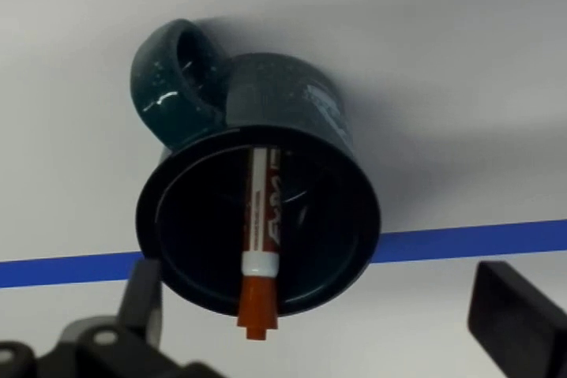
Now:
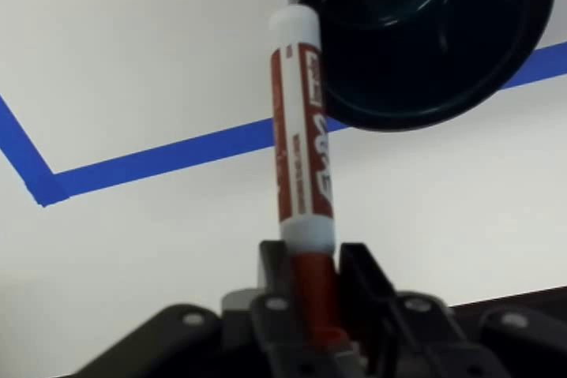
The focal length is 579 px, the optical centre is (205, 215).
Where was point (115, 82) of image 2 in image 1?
out of view
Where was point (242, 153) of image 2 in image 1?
[105, 280]
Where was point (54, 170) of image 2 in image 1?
out of view
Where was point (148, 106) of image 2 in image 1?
[16, 221]
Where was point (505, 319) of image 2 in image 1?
on the gripper
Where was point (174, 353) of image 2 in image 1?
on the gripper
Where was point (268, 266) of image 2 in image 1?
on the gripper
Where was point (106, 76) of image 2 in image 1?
out of view
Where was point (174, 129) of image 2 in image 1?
[41, 247]
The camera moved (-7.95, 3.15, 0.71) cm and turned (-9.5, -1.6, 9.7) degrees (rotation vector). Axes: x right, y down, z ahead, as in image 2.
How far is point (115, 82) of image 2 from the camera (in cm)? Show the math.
In image 1: out of view, so can't triangulate
Depth by eye: about 36.1 cm
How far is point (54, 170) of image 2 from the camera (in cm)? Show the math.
In image 1: out of view, so can't triangulate
Depth by eye: about 41.4 cm
